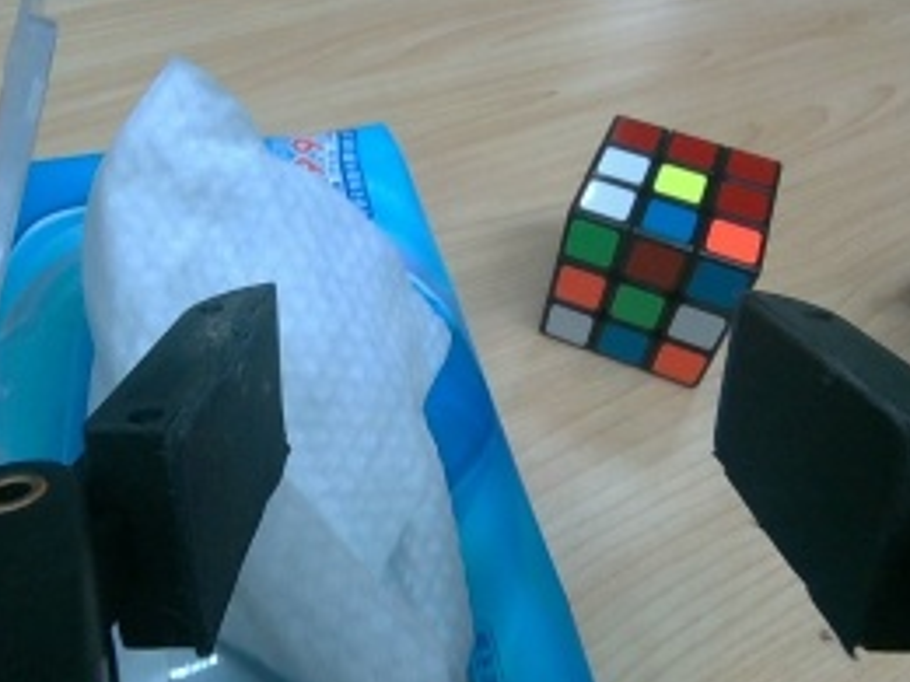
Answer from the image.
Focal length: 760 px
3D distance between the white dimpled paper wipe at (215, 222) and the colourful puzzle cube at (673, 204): 140 mm
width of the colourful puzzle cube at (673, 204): 55 mm
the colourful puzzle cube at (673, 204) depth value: 225 mm
